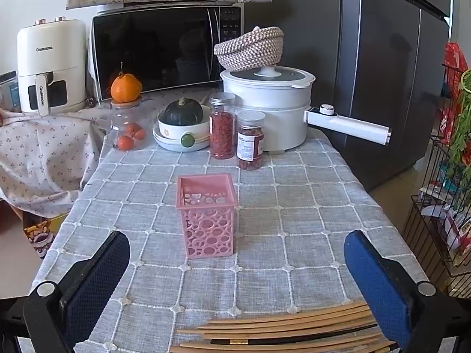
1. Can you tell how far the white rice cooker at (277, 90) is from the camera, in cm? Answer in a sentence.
The white rice cooker at (277, 90) is at a depth of 55.3 centimeters.
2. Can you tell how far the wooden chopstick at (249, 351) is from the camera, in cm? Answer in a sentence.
The wooden chopstick at (249, 351) is at a depth of 23.4 centimeters.
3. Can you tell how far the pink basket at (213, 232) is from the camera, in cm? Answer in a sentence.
The pink basket at (213, 232) is at a depth of 34.7 centimeters.
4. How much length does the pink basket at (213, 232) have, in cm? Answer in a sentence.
In the real world, the longest dimension of the pink basket at (213, 232) is about 12.0 centimeters.
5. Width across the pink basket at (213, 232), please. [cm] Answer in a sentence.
The pink basket at (213, 232) has a width of 6.8 centimeters.
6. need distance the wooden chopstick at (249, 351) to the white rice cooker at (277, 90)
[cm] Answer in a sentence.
The distance separating the wooden chopstick at (249, 351) and the white rice cooker at (277, 90) is roughly 48.8 centimeters.
